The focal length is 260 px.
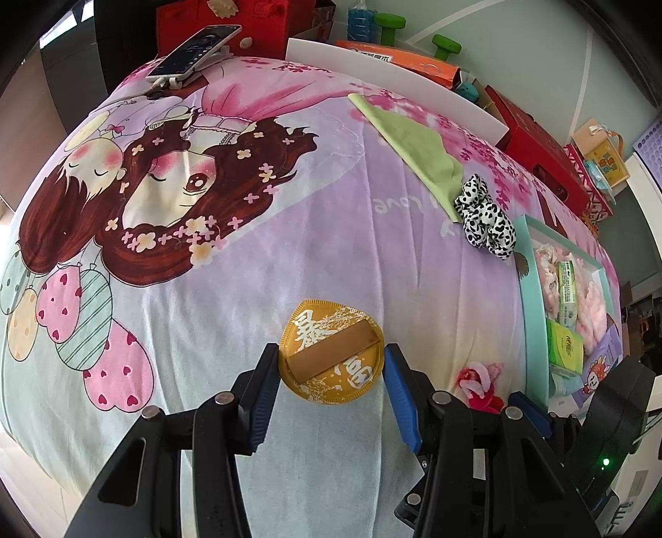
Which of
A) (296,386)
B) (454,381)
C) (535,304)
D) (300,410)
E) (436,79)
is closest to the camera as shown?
(296,386)

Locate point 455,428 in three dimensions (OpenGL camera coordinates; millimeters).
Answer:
(36, -45, -57)

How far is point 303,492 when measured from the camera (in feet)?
0.351

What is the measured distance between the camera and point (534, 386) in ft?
0.524

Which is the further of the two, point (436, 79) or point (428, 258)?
point (436, 79)

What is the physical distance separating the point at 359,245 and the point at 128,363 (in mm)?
177

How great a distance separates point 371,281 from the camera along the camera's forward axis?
172 millimetres

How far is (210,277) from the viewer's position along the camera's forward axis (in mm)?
149

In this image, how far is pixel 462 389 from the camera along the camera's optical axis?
15.3cm

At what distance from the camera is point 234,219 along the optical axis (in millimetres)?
169

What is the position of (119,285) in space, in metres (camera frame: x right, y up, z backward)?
(-0.144, -0.009, -0.130)

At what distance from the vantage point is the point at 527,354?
0.183 meters

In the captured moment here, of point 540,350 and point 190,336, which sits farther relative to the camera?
point 540,350

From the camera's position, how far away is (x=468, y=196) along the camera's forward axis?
8.12 inches

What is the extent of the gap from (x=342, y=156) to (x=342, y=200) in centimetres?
5.5

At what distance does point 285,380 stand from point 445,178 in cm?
24.8

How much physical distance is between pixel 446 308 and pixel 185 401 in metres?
0.189

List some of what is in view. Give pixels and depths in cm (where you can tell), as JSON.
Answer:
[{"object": "round gold powder puff", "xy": [331, 352], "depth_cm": 11.1}, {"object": "stand", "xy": [206, 61]}, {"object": "white board", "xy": [397, 78], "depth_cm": 32.0}]
